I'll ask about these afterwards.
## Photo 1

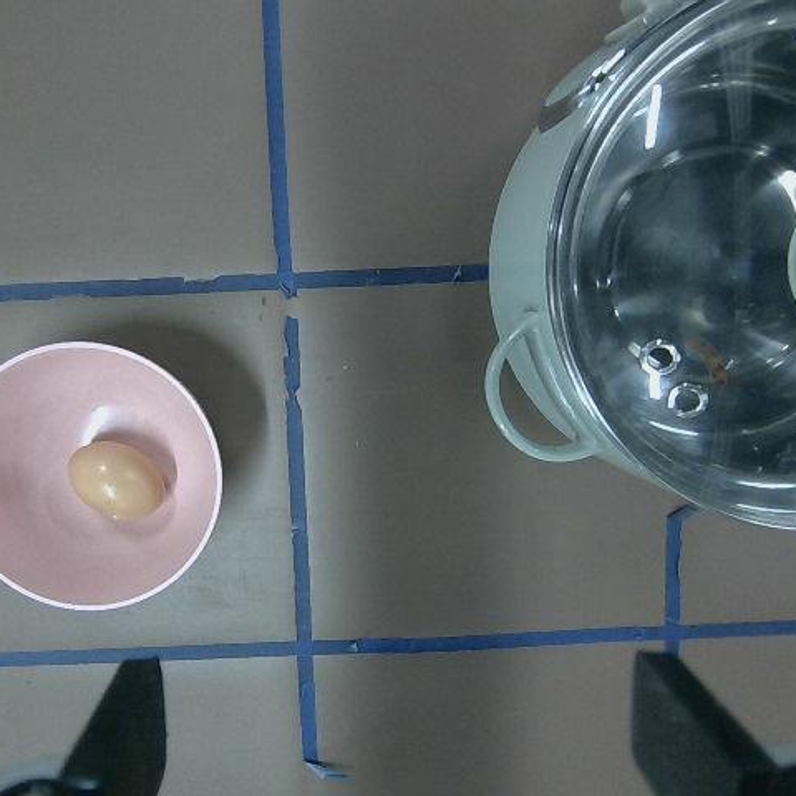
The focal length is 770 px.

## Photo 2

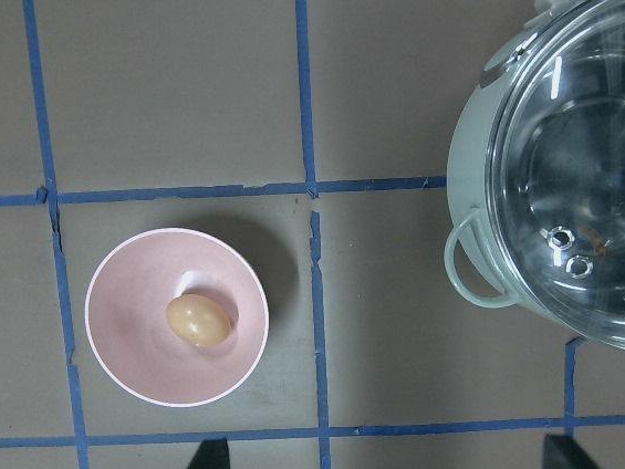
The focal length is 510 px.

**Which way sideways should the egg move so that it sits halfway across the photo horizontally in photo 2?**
Right

